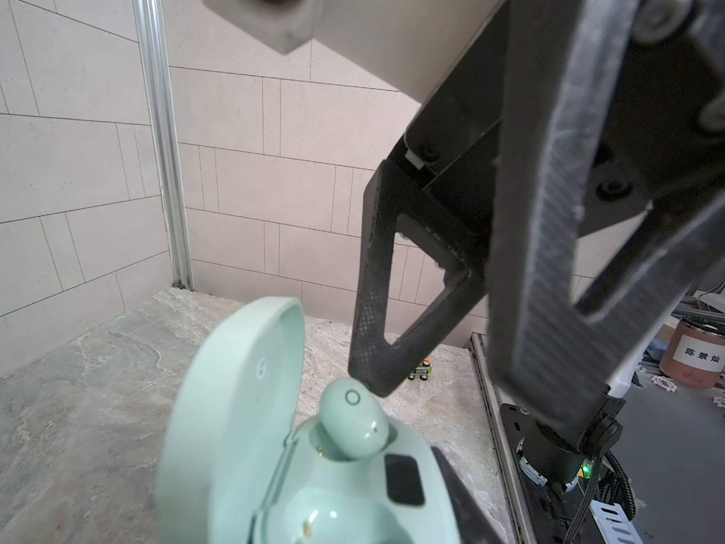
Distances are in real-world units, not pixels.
The point at (57,407) to the point at (129,68), how far? About 56.0 centimeters.
What's farther from the viewpoint: the point at (194,213) or the point at (129,68)? The point at (194,213).
Please report the distance between the lens and the point at (684,366). About 60.4 centimeters.
What's the z-distance of the point at (331,353) from the camera? About 57.1 centimeters.
How far away does the point at (458,374) sit from the point where this was shot? About 56.2 centimeters.
Give me the range from the camera to the point at (104,426). About 38.1 centimeters.
camera to the point at (57,407) distance pls About 39.6 centimeters.
